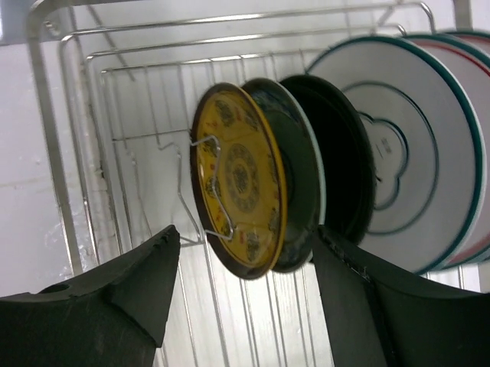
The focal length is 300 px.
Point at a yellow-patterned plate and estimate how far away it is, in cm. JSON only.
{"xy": [250, 180], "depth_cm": 22.5}
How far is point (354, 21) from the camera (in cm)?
31.8
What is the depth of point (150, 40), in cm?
29.1
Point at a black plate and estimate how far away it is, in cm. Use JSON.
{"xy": [338, 125], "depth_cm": 20.2}
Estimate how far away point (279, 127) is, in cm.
21.6
